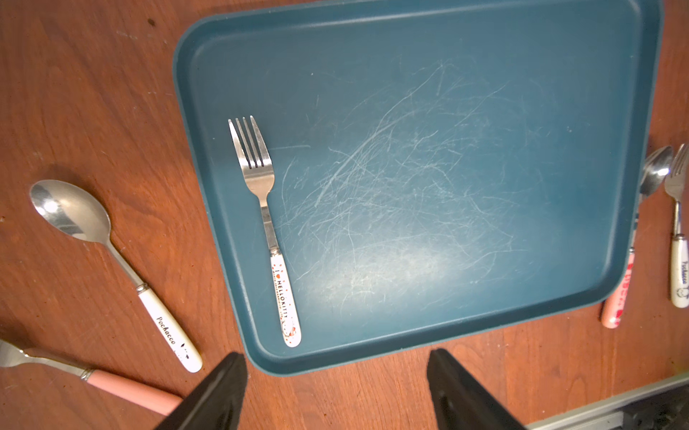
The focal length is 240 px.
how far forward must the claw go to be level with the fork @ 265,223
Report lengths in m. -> The fork @ 265,223: 0.106 metres.
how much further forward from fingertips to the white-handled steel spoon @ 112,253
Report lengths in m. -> 0.092 metres in the pointing direction.
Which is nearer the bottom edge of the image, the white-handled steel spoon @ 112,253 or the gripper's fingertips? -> The gripper's fingertips are closer to the bottom edge than the white-handled steel spoon @ 112,253.
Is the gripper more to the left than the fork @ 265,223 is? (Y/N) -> N
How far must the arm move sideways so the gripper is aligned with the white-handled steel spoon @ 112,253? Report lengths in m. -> 0.178 metres to the left.
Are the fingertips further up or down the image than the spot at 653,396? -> In the image, the fingertips appear further up.
